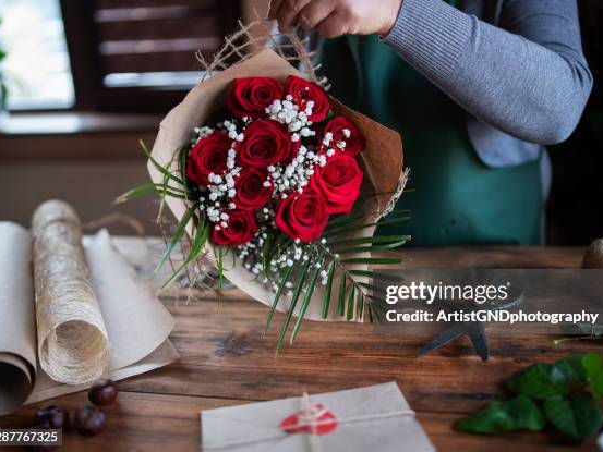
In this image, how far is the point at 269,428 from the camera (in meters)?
0.70

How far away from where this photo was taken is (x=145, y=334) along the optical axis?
3.02ft

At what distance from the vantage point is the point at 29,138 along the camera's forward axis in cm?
259

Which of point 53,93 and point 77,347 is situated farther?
point 53,93

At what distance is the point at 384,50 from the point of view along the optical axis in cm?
129

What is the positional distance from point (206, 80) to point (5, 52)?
6.29ft

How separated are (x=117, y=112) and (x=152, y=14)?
0.45 meters

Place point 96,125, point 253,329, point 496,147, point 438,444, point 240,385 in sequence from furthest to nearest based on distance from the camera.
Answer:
point 96,125 > point 496,147 > point 253,329 > point 240,385 > point 438,444

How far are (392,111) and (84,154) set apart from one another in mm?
1649

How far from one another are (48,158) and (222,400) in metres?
2.12

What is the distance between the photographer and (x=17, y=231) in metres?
1.27

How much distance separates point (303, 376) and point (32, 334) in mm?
382

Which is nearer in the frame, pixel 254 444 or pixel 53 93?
pixel 254 444

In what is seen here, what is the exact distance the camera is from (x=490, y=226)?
1.35 metres

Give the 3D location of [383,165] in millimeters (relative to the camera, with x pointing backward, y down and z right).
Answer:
(-909, -89, 119)

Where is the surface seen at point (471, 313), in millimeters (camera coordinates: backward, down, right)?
(-879, 123, 240)

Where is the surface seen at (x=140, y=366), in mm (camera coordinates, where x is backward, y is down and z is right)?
(-871, 195, -224)

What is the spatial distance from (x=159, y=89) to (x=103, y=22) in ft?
1.14

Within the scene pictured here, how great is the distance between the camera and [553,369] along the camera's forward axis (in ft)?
2.37

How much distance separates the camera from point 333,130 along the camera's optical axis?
868 mm

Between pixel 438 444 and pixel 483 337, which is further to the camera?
pixel 483 337

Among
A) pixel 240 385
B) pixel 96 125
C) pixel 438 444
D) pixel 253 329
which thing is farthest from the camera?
pixel 96 125

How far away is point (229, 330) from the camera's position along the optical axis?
38.2 inches
